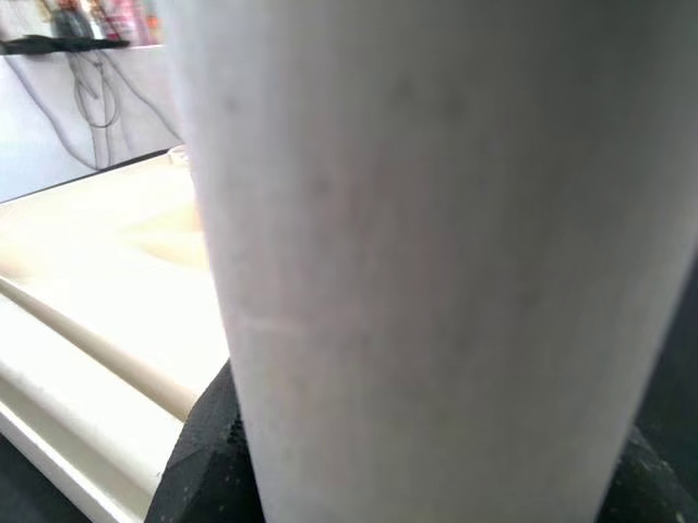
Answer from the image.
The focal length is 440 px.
The surface at <585, 75> appears at a camera distance of 3.8 cm.
The 3D distance between the surface at <543, 354> and the surface at <585, 75> comes to 2.9 cm.
The range from the camera to the surface at <224, 437> is 6.3 cm.
Taking depth into account, the surface at <224, 437> and the surface at <677, 286> are 6.4 cm apart.
Along the camera's viewing axis, the surface at <647, 458> is 6.3 cm out.
From the look of it, the surface at <677, 286> is 5.6 cm from the camera.
